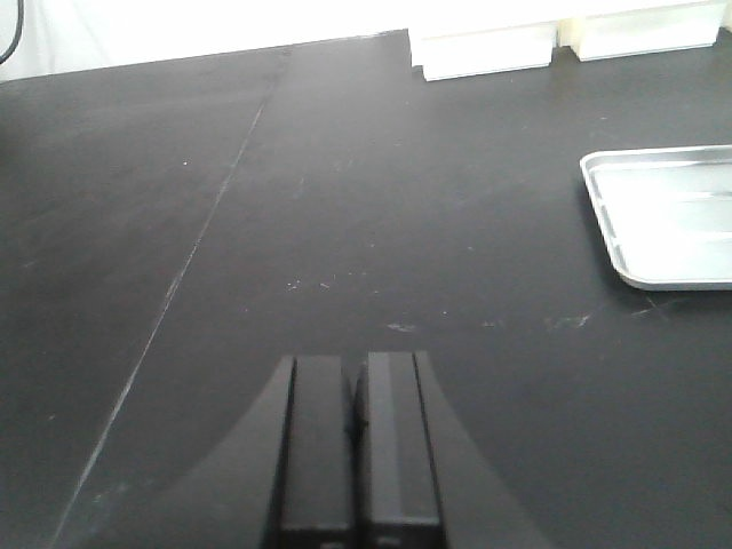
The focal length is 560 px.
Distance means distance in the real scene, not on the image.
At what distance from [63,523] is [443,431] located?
22.5 cm

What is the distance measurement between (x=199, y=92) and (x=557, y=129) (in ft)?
1.431

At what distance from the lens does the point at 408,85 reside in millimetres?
606

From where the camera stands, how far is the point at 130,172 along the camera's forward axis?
0.532 meters

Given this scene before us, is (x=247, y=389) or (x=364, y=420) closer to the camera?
(x=364, y=420)

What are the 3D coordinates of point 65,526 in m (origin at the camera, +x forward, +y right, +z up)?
(0.241, -0.122, -0.118)

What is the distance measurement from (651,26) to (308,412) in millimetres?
592

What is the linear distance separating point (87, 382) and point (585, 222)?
30.9 centimetres

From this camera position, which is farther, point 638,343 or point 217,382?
point 217,382

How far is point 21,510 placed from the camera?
0.250 metres

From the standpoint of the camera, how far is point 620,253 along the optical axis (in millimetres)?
320

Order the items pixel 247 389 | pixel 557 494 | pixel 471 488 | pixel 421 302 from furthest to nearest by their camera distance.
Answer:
pixel 421 302 → pixel 247 389 → pixel 557 494 → pixel 471 488

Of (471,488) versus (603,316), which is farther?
(603,316)

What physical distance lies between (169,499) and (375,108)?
0.530 m

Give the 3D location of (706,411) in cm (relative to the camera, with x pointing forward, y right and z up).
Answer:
(24.0, 14.9, -6.8)

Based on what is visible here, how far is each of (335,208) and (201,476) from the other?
0.351 meters

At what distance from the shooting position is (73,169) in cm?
55.8

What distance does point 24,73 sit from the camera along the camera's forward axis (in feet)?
2.731

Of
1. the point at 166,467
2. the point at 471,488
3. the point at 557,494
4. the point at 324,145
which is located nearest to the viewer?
the point at 471,488

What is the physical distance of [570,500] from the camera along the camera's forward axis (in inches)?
8.63

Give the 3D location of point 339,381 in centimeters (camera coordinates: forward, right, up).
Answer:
(10.5, -0.3, -2.4)

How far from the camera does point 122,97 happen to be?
2.365 ft

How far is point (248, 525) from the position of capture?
0.065m
